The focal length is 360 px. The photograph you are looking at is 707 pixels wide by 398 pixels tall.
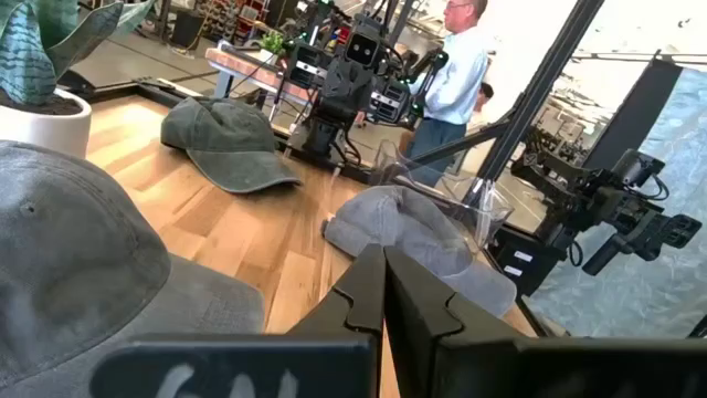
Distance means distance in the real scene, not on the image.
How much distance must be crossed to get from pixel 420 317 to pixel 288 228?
16.00 inches

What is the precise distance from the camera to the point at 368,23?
0.542 metres

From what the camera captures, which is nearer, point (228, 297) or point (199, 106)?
point (228, 297)

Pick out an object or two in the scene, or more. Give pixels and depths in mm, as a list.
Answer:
- blue-grey hat (76, 265): 200 mm

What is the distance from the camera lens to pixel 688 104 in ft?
6.625

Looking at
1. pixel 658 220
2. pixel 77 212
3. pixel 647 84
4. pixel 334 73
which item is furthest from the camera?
pixel 647 84

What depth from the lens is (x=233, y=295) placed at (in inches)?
10.61

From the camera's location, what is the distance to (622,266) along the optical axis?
2228 mm

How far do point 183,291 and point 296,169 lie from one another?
430mm

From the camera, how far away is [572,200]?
0.822 metres

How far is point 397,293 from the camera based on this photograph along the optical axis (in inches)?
3.28

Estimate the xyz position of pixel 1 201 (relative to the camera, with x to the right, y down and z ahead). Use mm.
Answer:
(-186, 0, 186)

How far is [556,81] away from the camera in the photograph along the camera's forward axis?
69.2cm

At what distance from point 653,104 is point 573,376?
2.772m

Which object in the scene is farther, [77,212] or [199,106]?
[199,106]

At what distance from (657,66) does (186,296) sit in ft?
9.099

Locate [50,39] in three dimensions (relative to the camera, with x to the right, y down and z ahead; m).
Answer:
(-0.286, -0.152, 0.331)

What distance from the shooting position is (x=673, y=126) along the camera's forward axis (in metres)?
2.066
